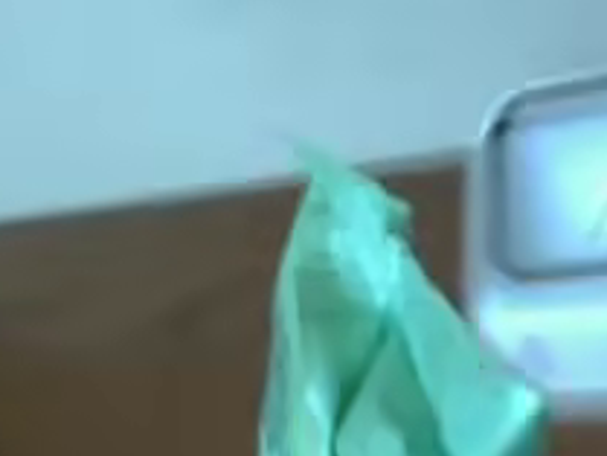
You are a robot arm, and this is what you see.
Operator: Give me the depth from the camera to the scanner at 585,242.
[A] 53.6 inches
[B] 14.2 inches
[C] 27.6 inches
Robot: B
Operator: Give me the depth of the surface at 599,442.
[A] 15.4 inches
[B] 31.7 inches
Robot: A
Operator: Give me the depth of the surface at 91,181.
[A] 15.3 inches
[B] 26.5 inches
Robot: B
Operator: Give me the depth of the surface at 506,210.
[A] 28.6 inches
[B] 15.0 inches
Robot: B
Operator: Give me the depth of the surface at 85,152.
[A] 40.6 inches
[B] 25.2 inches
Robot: B
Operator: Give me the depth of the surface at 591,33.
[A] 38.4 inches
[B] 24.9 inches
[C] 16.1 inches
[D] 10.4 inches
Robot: C
